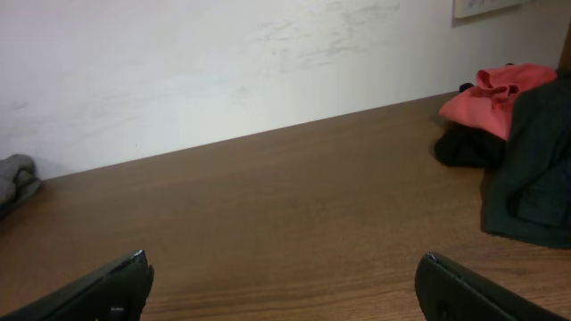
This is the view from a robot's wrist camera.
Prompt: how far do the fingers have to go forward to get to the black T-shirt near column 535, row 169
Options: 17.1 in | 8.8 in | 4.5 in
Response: 8.8 in

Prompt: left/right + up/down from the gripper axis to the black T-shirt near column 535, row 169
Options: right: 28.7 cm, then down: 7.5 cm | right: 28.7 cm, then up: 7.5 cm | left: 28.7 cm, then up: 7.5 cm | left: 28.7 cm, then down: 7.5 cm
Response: right: 28.7 cm, then down: 7.5 cm

